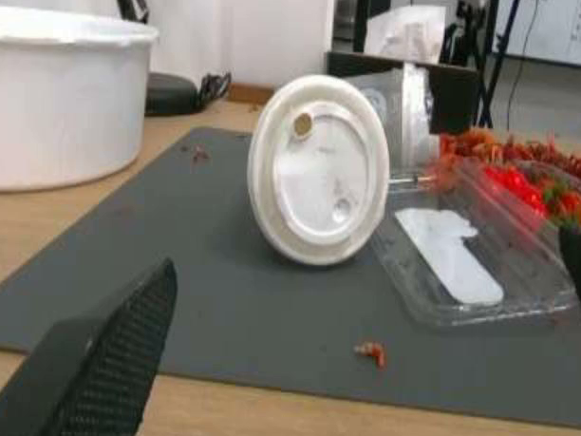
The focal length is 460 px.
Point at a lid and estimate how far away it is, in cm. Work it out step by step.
Pixel: (318, 162)
Opposite edges: (248, 170), (388, 170)
Size in the image = 388 − 248 = 140 px
True size ≈ 8.7 cm
Distance = focal length × true size ÷ size in the image = 460 × 8.7 ÷ 140 = 28.6 cm
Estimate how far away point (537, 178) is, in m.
0.44
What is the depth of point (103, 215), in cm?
33.2
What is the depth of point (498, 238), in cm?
34.8
